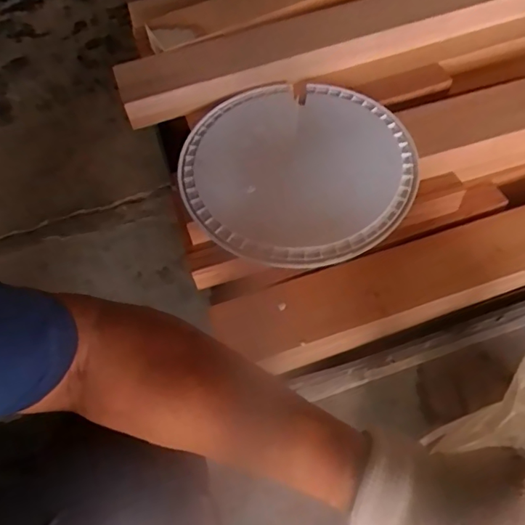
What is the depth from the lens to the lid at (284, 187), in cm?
61.6
